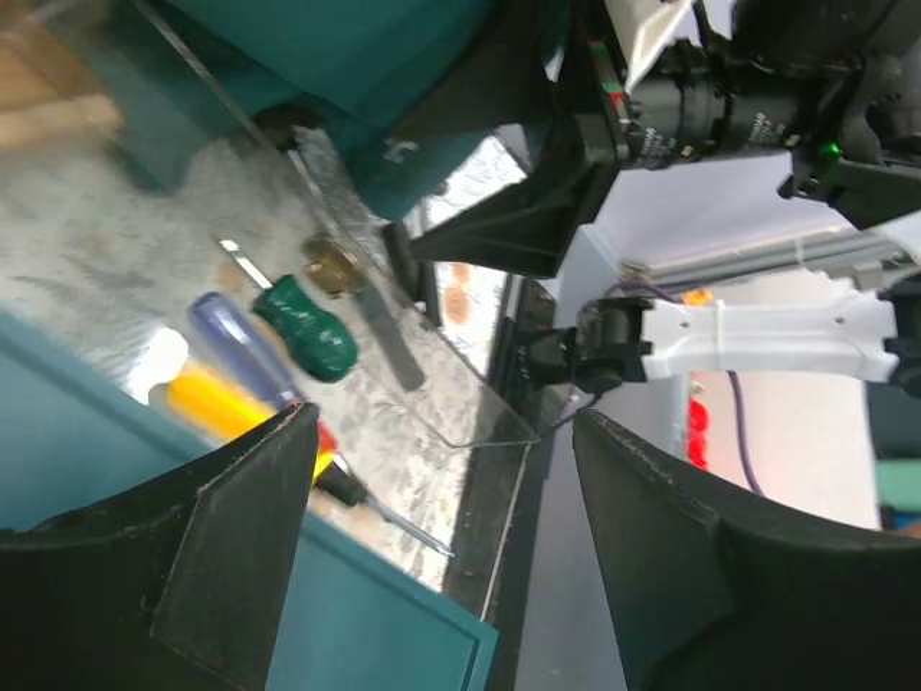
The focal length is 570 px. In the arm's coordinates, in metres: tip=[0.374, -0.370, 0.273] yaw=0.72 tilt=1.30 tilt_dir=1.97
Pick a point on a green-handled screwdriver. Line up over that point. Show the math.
Green-handled screwdriver: pixel (314, 334)
Going straight down, the gripper lands at: (100, 461)
Error right in the image ≈ 0.050 m
Error up in the image ≈ 0.062 m
Image right, in the arm's axes = (cos(yaw), sin(yaw)) = (cos(0.72), sin(0.72)) = (0.752, 0.659)
Image up, in the arm's axes = (-sin(yaw), cos(yaw)) = (-0.659, 0.752)
Move = error right · image right + error up · image up = 0.050 · (0.752, 0.659) + 0.062 · (-0.659, 0.752) = (-0.003, 0.080) m
New position = tip + move = (0.374, -0.370) + (-0.003, 0.080) = (0.371, -0.290) m
Distance to move = √((-0.003)² + 0.080²) = 0.080 m
Lined up to begin with (within 0.02 m)? 0.080 ≥ 0.02, so no
